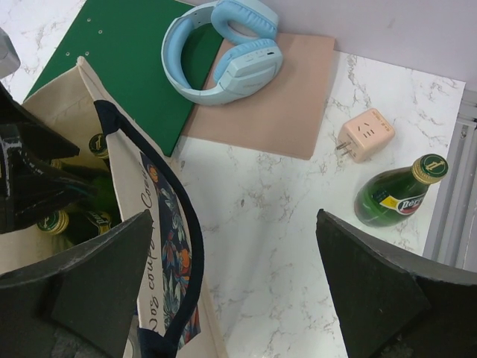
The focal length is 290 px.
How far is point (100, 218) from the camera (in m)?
0.37
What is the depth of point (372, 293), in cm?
8.9
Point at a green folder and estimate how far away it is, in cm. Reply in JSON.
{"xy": [118, 33], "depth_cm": 55.7}
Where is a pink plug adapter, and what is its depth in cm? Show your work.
Pixel: (367, 133)
Edges: (343, 149), (386, 121)
Size in pixels = sqrt((386 - 343)^2 + (149 - 121)^2) = 51 px
True size: about 7.6 cm
Depth = focal length * true size / size in pixels = 290 * 7.6 / 51 = 43.2 cm
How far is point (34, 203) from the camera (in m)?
0.24
